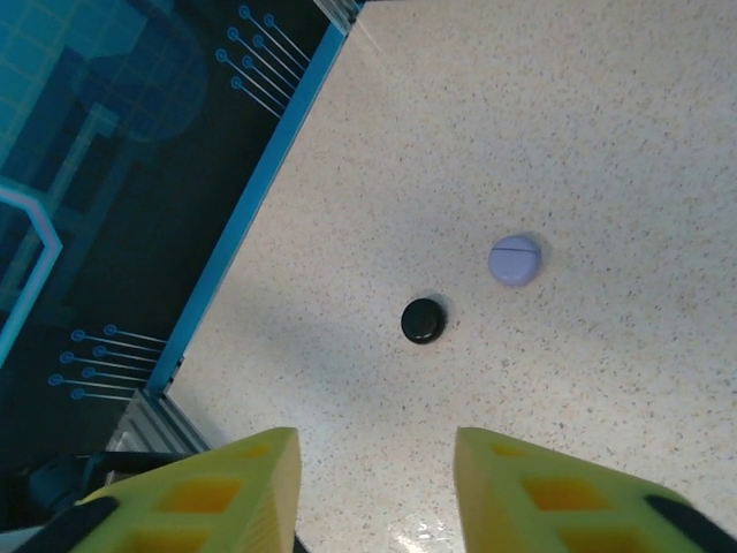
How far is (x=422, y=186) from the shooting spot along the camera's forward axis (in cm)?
54.7

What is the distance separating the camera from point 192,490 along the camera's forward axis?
0.236ft

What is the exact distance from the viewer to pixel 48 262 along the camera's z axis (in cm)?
59.7

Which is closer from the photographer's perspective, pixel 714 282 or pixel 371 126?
pixel 714 282

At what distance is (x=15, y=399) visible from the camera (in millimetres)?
623

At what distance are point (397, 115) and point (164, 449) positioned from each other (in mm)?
586

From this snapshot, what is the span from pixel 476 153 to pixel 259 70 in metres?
0.405

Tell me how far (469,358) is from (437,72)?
14.94 inches

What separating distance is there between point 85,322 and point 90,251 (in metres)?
0.108

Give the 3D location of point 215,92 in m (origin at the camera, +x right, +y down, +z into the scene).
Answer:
(-0.234, -0.286, 0.679)

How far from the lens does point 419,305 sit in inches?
18.73

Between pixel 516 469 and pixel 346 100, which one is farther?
pixel 346 100

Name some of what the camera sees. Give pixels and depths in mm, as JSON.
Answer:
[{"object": "closed round lilac case", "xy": [515, 259], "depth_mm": 432}, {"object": "closed round black case", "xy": [423, 319], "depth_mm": 469}]

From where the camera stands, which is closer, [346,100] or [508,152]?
[508,152]

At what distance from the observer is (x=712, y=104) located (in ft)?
1.295

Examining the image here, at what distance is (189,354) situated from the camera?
0.700 meters

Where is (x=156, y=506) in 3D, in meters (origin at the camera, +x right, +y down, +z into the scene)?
(-0.030, 0.032, 0.063)

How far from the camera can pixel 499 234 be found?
47.1 centimetres
